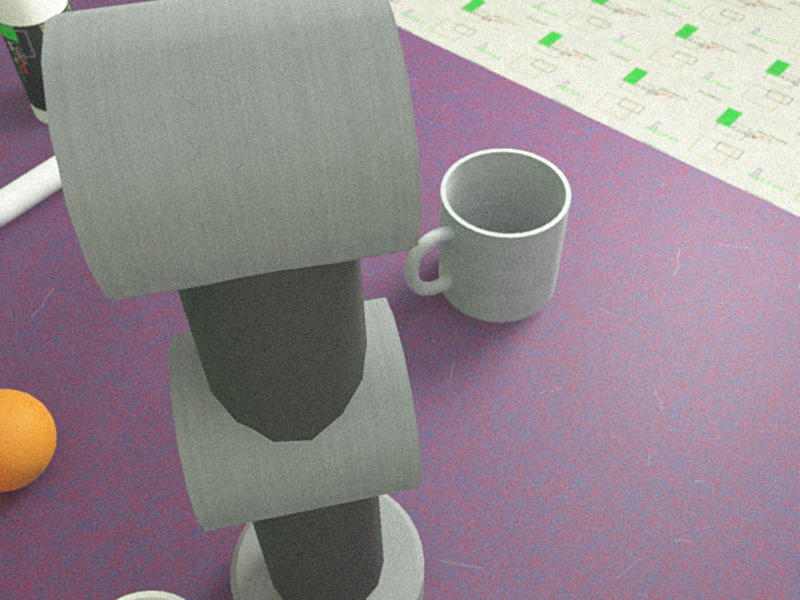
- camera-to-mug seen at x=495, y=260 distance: 60.0 centimetres
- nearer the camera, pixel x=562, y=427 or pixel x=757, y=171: pixel x=562, y=427
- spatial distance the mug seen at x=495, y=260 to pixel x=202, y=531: 26.1 centimetres
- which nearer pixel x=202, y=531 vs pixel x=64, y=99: pixel x=64, y=99
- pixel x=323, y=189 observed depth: 23.2 centimetres
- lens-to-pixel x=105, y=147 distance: 21.9 centimetres
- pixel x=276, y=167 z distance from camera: 22.6 centimetres
